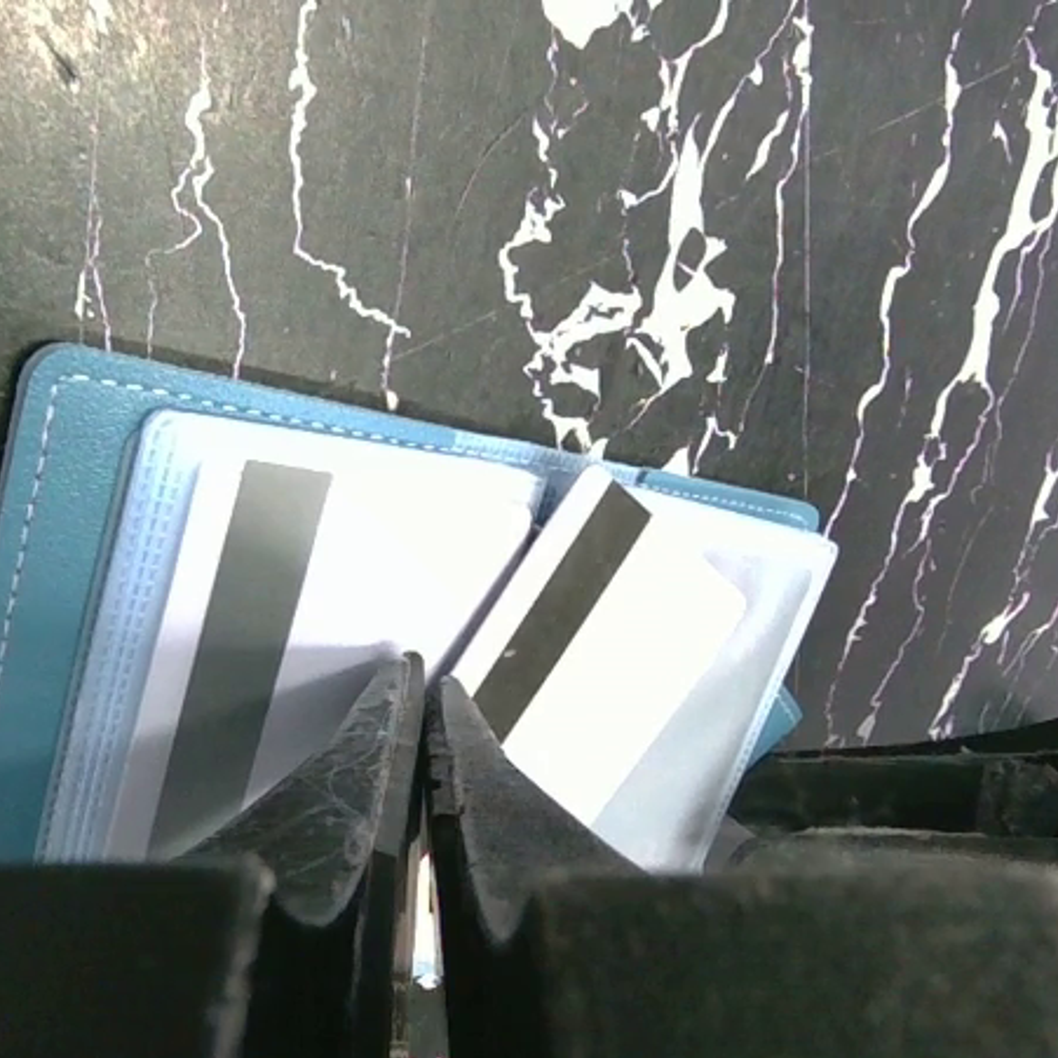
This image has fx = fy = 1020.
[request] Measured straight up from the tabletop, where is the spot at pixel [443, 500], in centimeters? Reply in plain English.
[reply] Its height is 0.0 cm.
